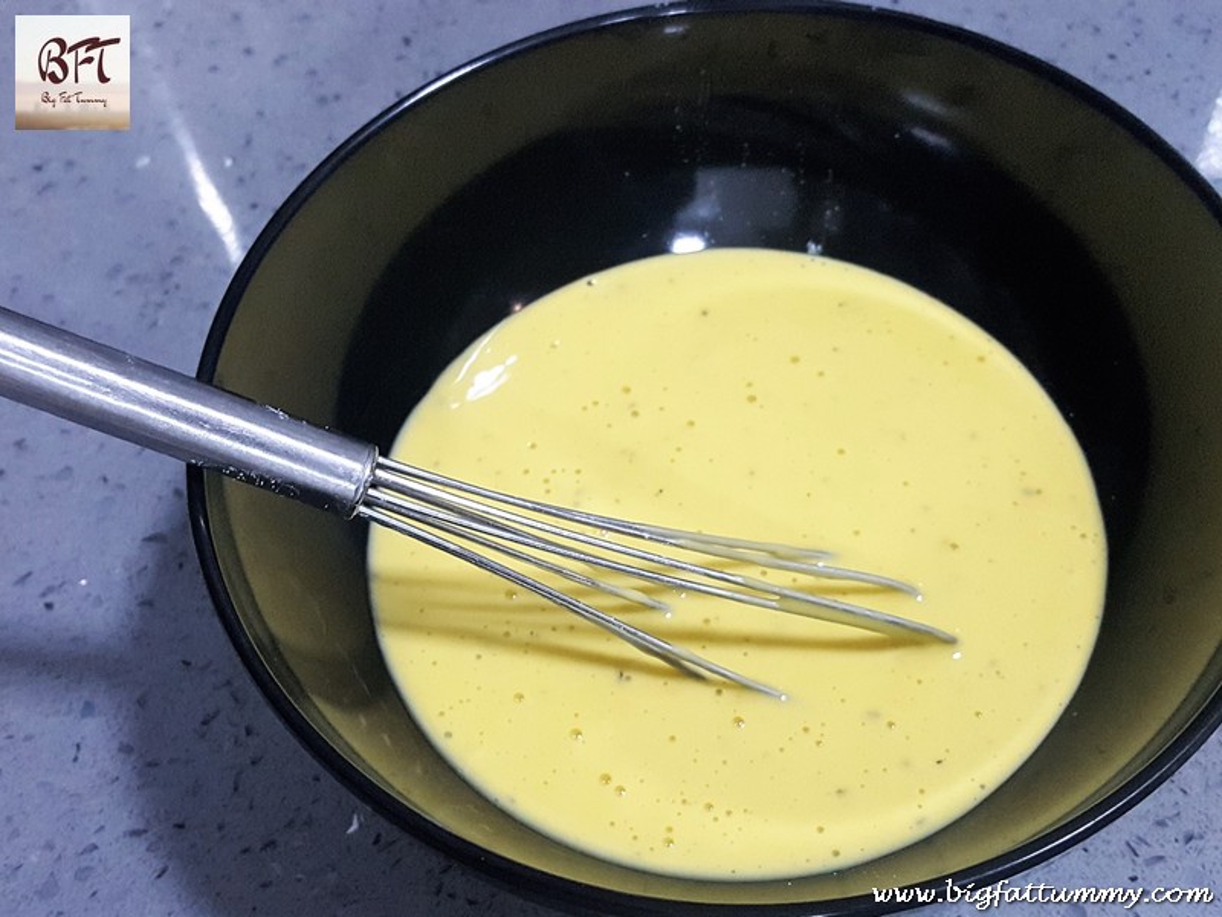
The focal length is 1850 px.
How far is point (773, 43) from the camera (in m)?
0.354
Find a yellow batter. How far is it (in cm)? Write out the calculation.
Pixel: (755, 463)
Endpoints: (376, 604), (1097, 531)
Size in pixels = √((1097 − 376)² + (604 − 531)²) = 725 px
Real size ≈ 13.5 cm
Depth = focal length × real size / size in pixels = 1850 × 13.5 / 725 = 34.4 cm
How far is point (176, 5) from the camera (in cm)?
42.1
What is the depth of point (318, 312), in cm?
33.1
